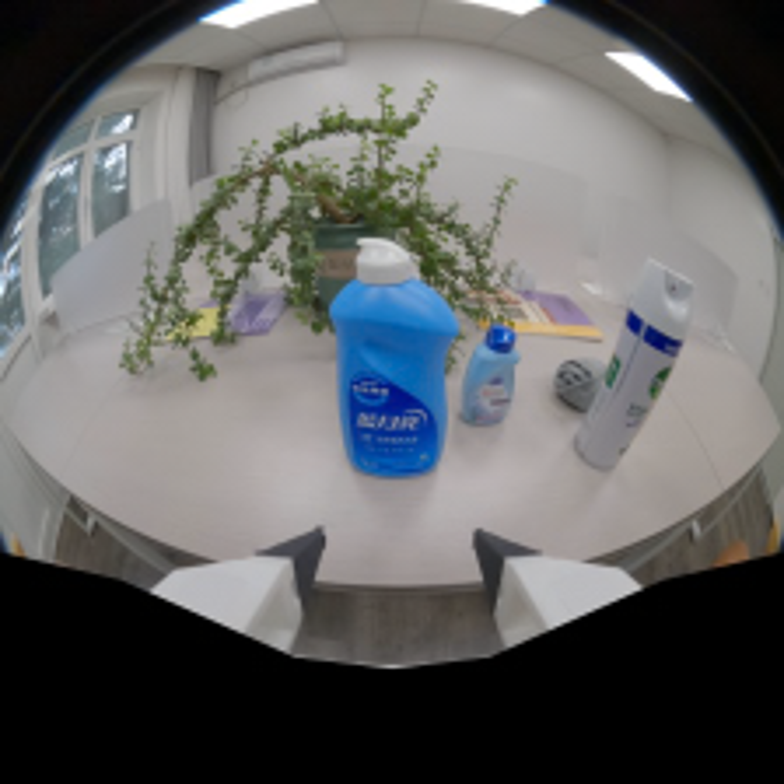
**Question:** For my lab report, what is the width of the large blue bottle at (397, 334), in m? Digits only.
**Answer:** 0.069

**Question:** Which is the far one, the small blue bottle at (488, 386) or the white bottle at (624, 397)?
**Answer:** small blue bottle

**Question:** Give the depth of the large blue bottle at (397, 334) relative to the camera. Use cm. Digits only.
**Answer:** 17.8

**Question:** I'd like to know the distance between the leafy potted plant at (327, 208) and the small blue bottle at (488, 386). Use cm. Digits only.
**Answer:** 36.8

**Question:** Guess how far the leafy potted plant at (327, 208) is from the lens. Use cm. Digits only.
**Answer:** 41.0

